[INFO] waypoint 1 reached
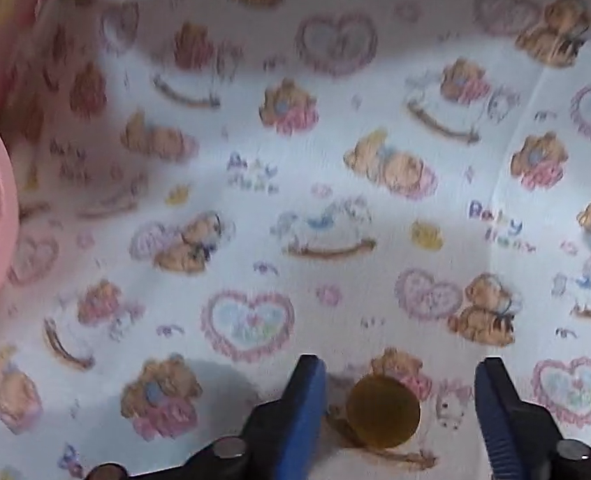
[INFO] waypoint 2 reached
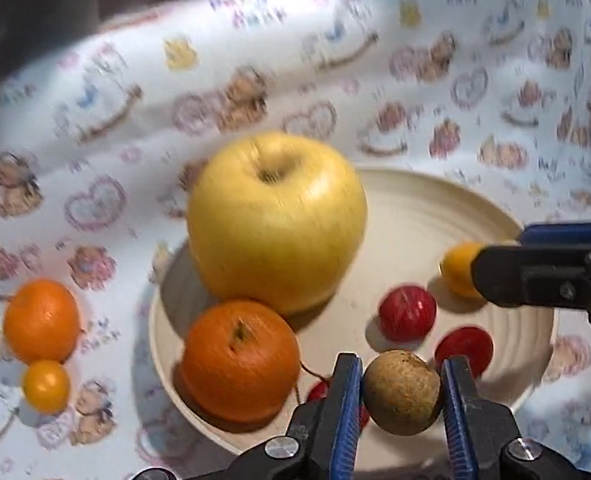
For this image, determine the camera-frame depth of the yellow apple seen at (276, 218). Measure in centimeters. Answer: about 17.2 cm
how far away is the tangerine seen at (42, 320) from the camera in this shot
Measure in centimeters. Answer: about 20.0 cm
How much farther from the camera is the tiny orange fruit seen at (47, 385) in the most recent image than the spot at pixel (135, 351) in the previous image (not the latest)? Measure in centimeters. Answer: 2.6 cm
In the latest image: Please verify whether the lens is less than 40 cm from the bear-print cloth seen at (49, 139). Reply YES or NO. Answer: YES
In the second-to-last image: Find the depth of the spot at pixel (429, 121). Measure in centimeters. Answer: about 19.9 cm
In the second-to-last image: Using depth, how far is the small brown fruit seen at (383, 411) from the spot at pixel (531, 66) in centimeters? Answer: about 15.7 cm
